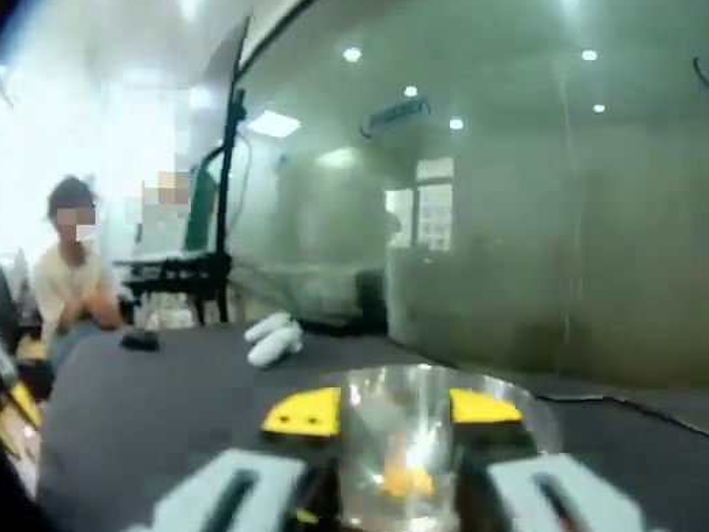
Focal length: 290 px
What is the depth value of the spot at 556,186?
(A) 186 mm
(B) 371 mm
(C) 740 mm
(B)
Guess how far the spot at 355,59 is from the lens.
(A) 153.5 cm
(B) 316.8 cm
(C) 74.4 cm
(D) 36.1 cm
(C)
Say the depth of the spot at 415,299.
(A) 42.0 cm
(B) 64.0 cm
(B)
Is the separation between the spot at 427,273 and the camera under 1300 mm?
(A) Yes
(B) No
(A)
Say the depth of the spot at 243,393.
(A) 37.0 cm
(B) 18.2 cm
(A)
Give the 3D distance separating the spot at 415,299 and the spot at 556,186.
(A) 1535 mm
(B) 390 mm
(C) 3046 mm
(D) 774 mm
(B)
